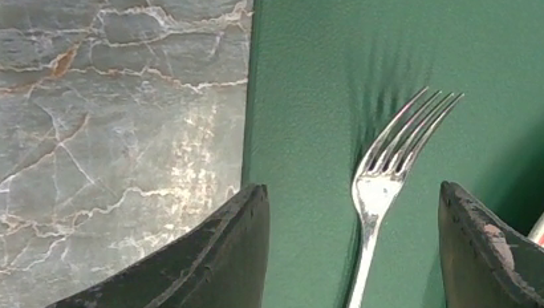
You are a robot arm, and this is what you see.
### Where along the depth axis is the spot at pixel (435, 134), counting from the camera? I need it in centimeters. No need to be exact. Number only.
24

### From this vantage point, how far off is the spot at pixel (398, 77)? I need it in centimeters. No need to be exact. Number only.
23

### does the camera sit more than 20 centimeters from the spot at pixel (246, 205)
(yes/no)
no

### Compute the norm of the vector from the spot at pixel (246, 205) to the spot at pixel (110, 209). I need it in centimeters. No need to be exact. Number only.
8

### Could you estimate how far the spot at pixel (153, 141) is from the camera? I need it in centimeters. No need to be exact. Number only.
19

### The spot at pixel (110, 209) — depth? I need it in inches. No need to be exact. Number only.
8

